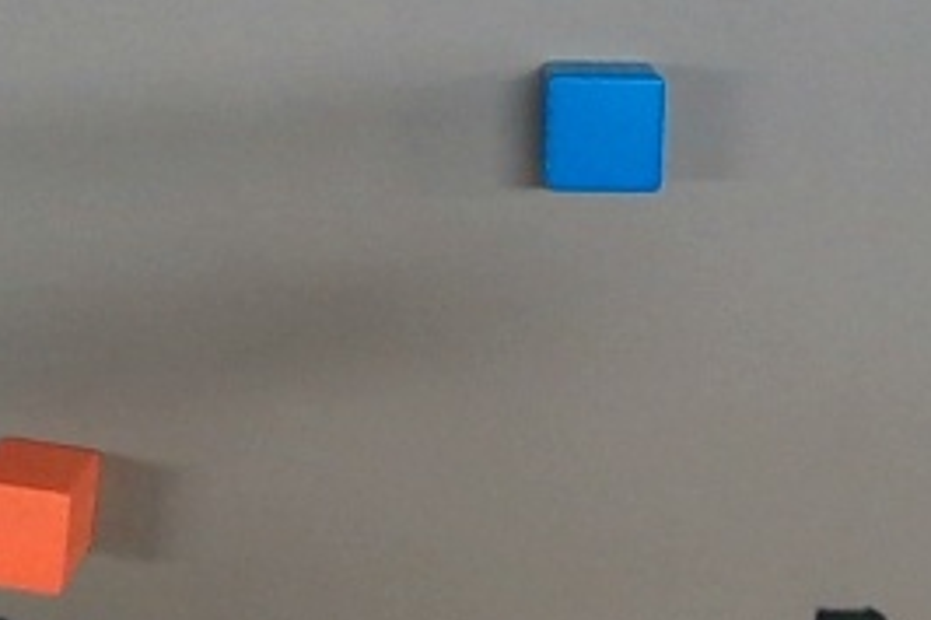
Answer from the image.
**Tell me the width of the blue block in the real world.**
Around 0.050m.

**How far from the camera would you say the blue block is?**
Around 0.566m.

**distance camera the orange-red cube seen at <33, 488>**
Around 0.603m.

